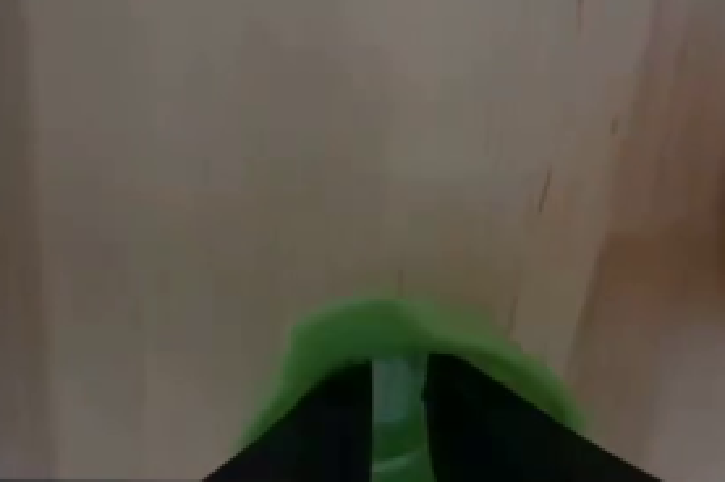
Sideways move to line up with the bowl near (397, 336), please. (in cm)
left 0.2

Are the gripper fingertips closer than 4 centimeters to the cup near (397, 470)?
yes

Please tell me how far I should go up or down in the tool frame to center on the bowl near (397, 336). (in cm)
up 0.8

